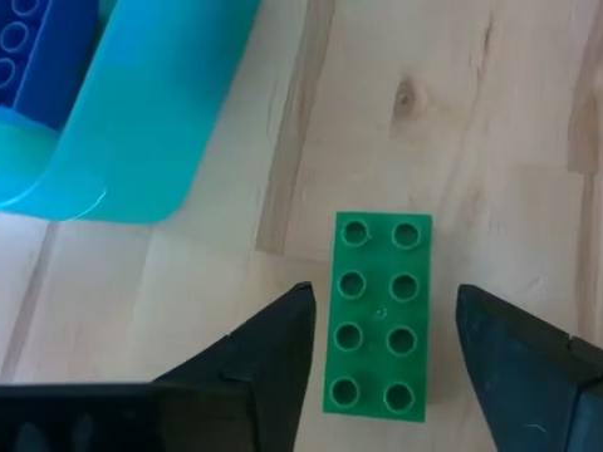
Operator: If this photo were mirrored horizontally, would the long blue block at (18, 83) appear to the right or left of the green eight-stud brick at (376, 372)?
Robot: right
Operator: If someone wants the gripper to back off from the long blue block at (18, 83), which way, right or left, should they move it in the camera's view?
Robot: right
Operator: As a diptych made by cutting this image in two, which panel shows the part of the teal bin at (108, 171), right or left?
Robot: left
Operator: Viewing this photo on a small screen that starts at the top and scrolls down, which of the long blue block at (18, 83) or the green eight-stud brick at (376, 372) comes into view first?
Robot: the long blue block
